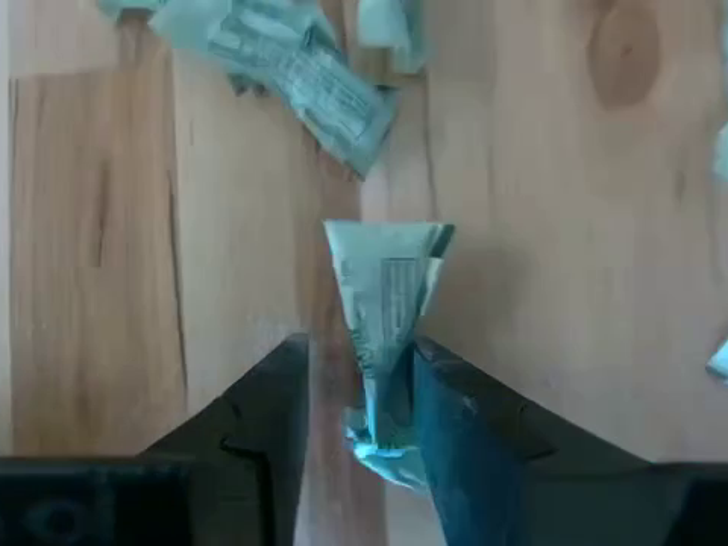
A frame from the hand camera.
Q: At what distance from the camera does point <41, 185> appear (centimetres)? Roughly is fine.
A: 12 centimetres.
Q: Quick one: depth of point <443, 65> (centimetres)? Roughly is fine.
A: 12 centimetres.
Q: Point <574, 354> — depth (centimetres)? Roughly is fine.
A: 11 centimetres.
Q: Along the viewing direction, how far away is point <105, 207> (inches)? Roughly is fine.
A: 5 inches.
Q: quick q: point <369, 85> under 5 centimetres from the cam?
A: Nope.
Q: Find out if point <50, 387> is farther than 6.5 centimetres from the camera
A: Yep.
